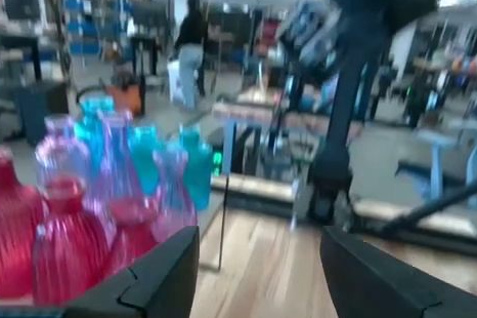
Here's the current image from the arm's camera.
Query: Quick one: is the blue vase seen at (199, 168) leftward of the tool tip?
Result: Yes.
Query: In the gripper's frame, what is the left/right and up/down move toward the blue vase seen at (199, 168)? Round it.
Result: It's 6 cm to the left and 8 cm down.
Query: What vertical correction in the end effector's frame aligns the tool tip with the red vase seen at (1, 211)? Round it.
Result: The gripper's vertical error to the red vase seen at (1, 211), expressed in its own frame, is 6 cm down.
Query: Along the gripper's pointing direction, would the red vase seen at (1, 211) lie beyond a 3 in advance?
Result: Yes.
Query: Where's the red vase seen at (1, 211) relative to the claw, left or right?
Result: It's left for the red vase seen at (1, 211).
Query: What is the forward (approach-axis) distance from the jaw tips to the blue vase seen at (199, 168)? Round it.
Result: Around 32 cm to go.
